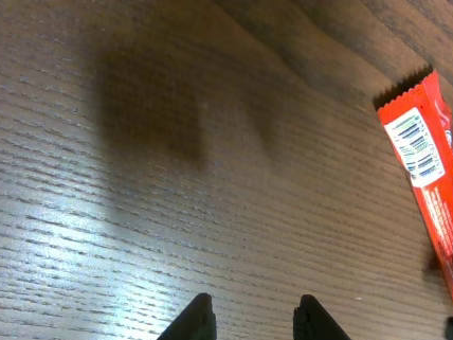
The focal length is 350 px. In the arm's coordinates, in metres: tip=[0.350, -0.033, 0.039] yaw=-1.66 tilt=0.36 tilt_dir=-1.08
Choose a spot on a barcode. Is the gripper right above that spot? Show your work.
Barcode: pixel (408, 130)
Where the gripper would land: (212, 242)
Error right in the picture ~ 0.084 m
Error up in the picture ~ 0.045 m
Picture right, in the arm's axes = (cos(yaw), sin(yaw)) = (cos(-1.66), sin(-1.66)) = (-0.089, -0.996)
Picture up, in the arm's axes = (-sin(yaw), cos(yaw)) = (0.996, -0.089)
Move = error right * picture right + error up * picture up = 0.084 * (-0.089, -0.996) + 0.045 * (0.996, -0.089) = (0.037, -0.088) m
Goal = tip + move = (0.350, -0.033) + (0.037, -0.088) = (0.387, -0.121) m
Length of the move = sqrt(0.037**2 + (-0.088)**2) = 0.095 m
Lined up (within 0.02 m)? 0.095 >= 0.02, so no
